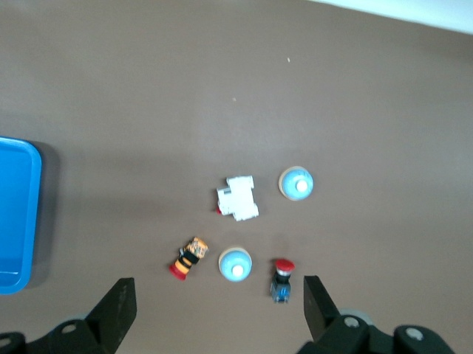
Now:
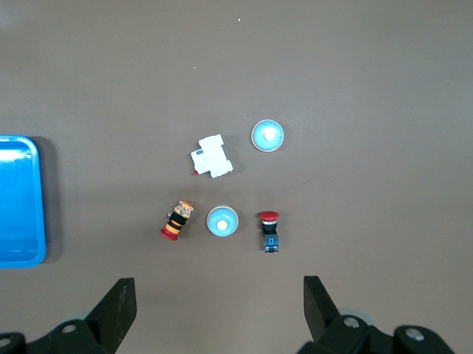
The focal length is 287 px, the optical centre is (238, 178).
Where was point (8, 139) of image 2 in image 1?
[8, 142]
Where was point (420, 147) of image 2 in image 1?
[433, 216]
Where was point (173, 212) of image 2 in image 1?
[186, 250]
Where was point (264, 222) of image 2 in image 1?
[278, 271]
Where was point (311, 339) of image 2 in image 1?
on the gripper
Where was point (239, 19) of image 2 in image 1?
[287, 59]
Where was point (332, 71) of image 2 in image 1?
[368, 130]
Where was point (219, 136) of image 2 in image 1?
[250, 178]
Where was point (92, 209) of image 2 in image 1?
[93, 233]
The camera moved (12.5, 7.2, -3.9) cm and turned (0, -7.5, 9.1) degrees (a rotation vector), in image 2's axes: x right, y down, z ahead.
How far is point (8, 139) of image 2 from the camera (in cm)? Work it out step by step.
In image 1: (8, 142)
Lens distortion: small
Corrected for the turn = (8, 142) rotated by (0, 7.5, -9.1) degrees = (62, 176)
Disparity in x = 62 - 8 = 54 px
Pixels from centre = 62 - 238 = -176 px
Depth = (focal length * move right - pixels from centre * move ahead) / disparity = (287 * 12.5 - (-176) * (-3.9)) / 54 = (3587.5 - 686.4) / 54 = 2901.1 / 54 = 53.7 cm
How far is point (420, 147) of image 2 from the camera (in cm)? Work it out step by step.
In image 1: (433, 216)
Lens distortion: small
Corrected for the turn = (433, 216) rotated by (0, 7.5, -9.1) degrees = (498, 182)
Disparity in x = 498 - 420 = 78 px
Pixels from centre = 498 - 238 = 260 px
Depth = (focal length * move right - pixels from centre * move ahead) / disparity = (287 * 12.5 - 260 * (-3.9)) / 78 = (3587.5 - (-1014)) / 78 = 4601.5 / 78 = 59.0 cm
